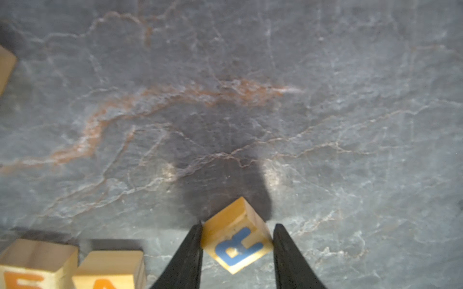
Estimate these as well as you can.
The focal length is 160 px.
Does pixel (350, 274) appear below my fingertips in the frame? Yes.
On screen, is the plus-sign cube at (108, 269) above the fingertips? No.
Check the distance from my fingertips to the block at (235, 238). The distance separating the block at (235, 238) from the fingertips is 1.0cm.
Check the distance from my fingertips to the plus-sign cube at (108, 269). The distance separating the plus-sign cube at (108, 269) from the fingertips is 7.1cm.
